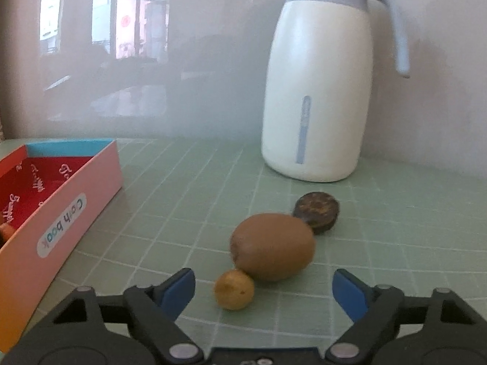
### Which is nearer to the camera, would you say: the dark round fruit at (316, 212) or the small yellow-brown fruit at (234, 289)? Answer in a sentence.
Checking the dark round fruit at (316, 212) against the small yellow-brown fruit at (234, 289), the one with less depth is the small yellow-brown fruit.

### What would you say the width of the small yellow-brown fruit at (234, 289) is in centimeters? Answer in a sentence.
From the image, the width of the small yellow-brown fruit at (234, 289) is estimated at 2.5 centimetres.

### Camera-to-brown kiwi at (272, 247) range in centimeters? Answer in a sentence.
The distance between the lens and the brown kiwi at (272, 247) is 17.4 centimetres.

